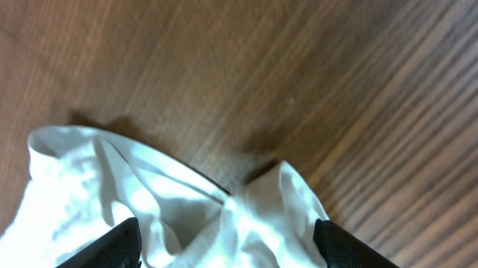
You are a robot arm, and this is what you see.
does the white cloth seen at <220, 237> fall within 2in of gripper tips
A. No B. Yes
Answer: B
